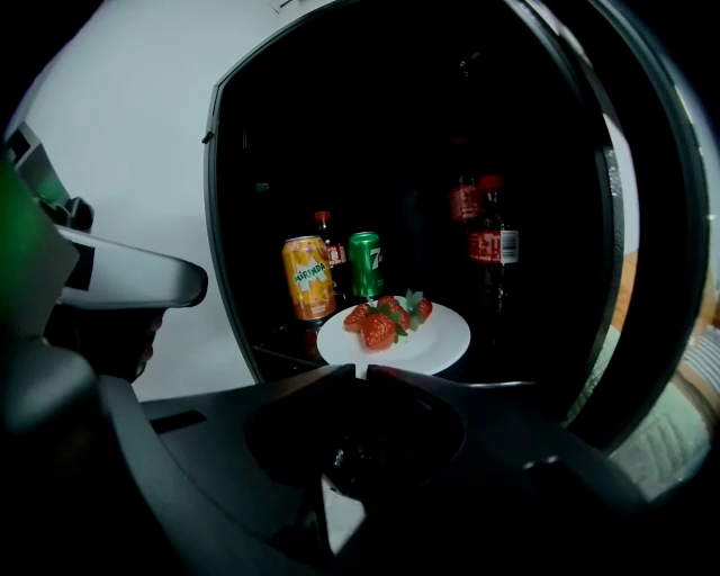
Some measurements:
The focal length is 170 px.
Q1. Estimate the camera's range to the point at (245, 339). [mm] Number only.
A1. 180

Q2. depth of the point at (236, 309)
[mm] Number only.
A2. 174

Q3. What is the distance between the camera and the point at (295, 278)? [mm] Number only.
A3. 209

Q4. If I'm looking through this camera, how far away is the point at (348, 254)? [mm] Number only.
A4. 290

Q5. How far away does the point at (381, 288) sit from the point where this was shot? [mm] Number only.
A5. 301

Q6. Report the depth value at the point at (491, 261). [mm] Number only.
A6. 145

